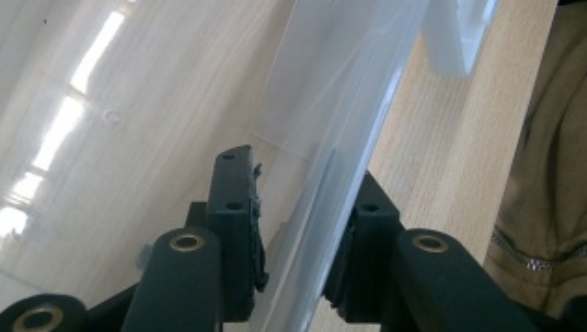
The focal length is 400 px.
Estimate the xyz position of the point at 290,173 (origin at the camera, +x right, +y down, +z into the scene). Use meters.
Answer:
(-0.002, 0.003, 0.174)

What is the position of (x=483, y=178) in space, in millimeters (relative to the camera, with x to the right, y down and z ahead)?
(87, 6, 195)

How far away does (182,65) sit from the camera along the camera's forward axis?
0.572ft

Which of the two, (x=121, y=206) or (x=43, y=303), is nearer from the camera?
(x=43, y=303)

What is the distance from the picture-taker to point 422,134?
0.194 m

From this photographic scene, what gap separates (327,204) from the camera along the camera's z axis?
85 millimetres

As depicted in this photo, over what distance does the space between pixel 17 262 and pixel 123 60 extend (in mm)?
92

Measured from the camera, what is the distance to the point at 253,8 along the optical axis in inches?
7.44

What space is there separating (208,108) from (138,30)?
4.7cm

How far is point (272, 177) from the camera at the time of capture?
17.2 centimetres

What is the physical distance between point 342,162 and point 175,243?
0.126 ft

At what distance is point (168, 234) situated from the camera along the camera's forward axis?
78 mm

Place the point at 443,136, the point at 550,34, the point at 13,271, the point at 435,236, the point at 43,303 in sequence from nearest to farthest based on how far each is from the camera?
the point at 43,303, the point at 435,236, the point at 13,271, the point at 443,136, the point at 550,34

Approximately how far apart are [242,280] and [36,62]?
0.140m

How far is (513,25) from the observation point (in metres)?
0.221

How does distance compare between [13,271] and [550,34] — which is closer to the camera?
[13,271]

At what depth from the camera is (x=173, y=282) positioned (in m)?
0.064

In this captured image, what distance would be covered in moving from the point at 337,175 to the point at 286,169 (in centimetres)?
8.8

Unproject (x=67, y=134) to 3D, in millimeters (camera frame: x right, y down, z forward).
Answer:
(-92, -13, 156)

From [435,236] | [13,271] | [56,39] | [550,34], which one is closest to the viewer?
[435,236]

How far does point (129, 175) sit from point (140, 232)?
0.024m

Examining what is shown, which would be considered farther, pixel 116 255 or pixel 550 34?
pixel 550 34

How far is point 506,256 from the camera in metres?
0.202
